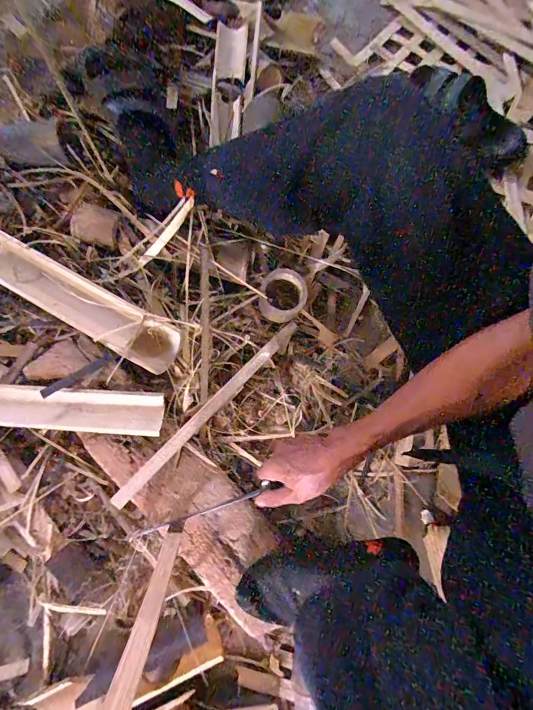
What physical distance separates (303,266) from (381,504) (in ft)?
1.336

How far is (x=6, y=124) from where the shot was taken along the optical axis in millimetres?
657

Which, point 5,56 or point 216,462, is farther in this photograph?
point 5,56

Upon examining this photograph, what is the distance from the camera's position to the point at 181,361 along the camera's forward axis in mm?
567

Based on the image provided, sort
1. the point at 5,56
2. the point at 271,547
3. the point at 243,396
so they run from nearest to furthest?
1. the point at 271,547
2. the point at 243,396
3. the point at 5,56

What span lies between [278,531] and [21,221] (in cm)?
65.7

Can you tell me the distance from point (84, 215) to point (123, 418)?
0.349 metres

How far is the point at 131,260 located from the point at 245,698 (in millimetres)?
677

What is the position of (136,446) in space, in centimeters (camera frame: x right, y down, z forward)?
(-19.2, 13.5, 54.4)

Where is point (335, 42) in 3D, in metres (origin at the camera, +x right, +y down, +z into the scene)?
(0.139, -0.627, 0.736)

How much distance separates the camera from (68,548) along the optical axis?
20.80 inches

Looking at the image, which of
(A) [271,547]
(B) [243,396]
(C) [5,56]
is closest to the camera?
(A) [271,547]

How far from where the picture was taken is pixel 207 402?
0.566 m

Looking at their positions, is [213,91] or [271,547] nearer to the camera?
[271,547]

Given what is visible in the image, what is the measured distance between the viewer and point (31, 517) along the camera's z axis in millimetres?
540

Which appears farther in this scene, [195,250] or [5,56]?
[5,56]

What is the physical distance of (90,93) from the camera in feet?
2.003

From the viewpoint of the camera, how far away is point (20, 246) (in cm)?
60.3

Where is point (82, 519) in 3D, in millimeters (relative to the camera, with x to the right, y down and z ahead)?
(-277, 248, 555)

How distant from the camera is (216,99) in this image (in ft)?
2.188

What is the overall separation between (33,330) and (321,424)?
1.634 ft

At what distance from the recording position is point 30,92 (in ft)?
2.104

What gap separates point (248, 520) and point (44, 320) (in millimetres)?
460
